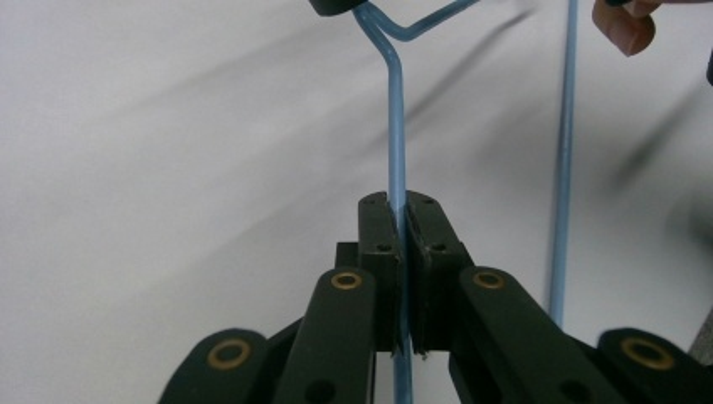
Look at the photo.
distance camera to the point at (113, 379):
4in.
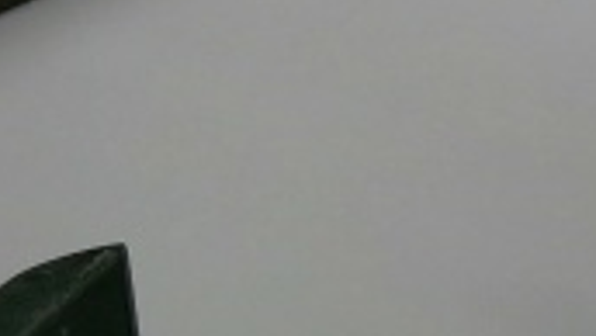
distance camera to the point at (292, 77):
15in.
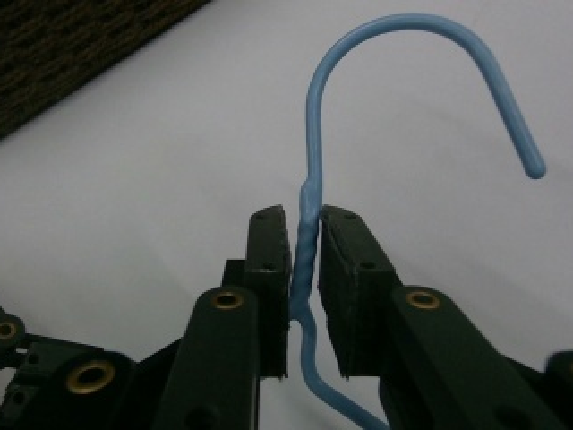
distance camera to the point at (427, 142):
8in.
